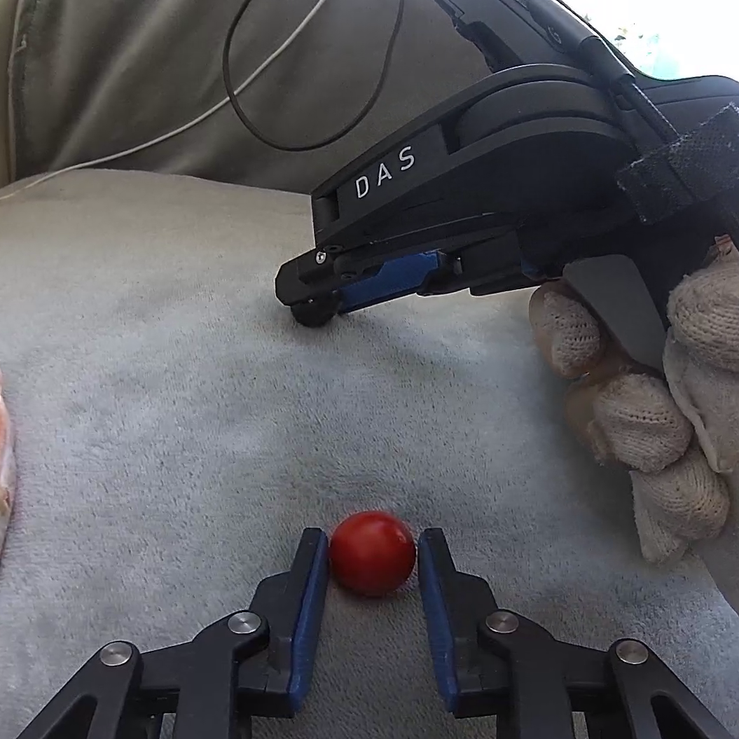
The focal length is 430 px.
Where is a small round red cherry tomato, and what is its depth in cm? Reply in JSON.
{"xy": [373, 553], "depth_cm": 11.3}
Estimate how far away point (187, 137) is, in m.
0.23
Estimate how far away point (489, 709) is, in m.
0.07
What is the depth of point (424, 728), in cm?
9.6
